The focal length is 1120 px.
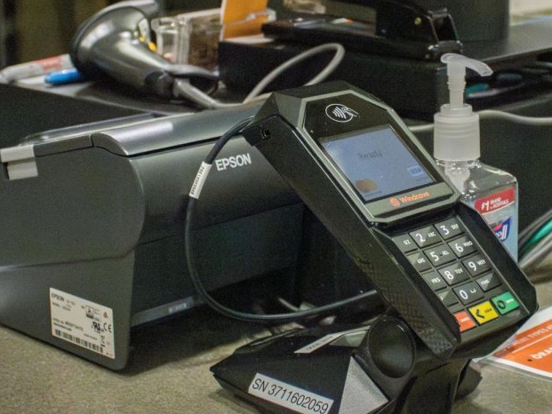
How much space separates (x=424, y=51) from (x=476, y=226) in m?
0.26

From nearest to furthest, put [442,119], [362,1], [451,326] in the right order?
1. [451,326]
2. [442,119]
3. [362,1]

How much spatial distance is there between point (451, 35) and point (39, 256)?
38 cm

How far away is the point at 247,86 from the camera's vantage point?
1021 millimetres

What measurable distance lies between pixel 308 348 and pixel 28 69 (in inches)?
19.9

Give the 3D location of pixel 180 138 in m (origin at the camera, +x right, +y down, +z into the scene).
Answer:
(-0.06, -0.05, 0.74)

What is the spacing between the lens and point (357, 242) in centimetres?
62

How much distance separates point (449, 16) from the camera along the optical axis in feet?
3.02

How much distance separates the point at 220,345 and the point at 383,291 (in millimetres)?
225

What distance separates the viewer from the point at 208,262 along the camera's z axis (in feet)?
2.52

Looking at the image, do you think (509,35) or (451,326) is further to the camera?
(509,35)

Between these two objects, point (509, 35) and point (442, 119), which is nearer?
point (442, 119)

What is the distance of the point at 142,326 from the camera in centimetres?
82

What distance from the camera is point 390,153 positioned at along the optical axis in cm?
68

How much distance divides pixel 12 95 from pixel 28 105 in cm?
3

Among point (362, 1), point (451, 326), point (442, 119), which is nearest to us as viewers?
point (451, 326)

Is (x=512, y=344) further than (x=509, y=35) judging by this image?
No

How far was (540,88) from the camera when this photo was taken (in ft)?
3.27

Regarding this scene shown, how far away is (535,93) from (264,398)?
1.43ft

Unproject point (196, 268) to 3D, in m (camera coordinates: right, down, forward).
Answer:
(-0.05, 0.04, 0.75)

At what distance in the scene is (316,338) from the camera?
0.70m

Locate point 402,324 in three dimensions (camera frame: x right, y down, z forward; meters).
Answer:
(0.07, 0.06, 0.61)

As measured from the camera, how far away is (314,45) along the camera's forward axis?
0.98m
